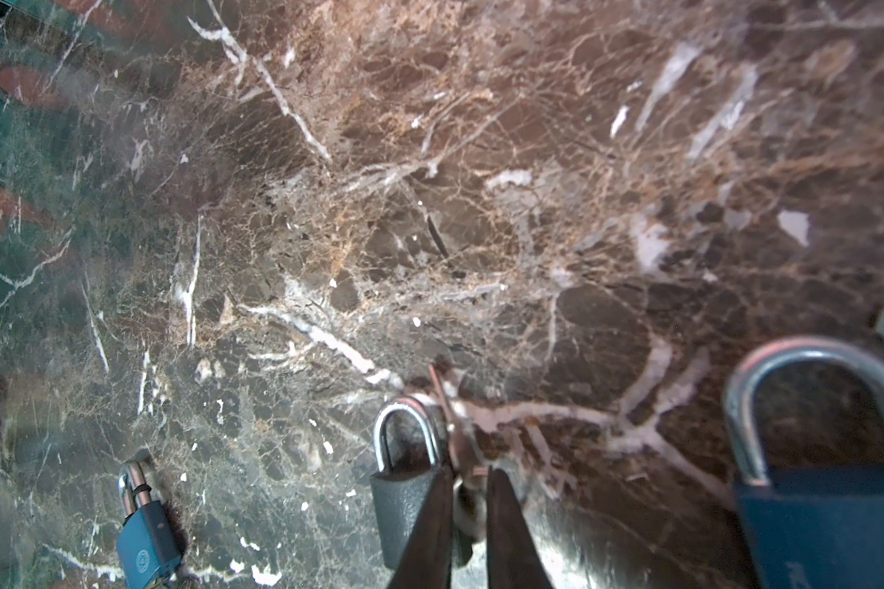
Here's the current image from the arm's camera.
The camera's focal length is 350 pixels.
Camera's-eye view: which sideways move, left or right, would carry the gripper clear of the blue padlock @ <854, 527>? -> left
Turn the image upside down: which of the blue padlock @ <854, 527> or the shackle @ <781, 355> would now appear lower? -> the shackle
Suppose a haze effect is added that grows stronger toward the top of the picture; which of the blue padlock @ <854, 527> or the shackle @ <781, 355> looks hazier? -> the shackle
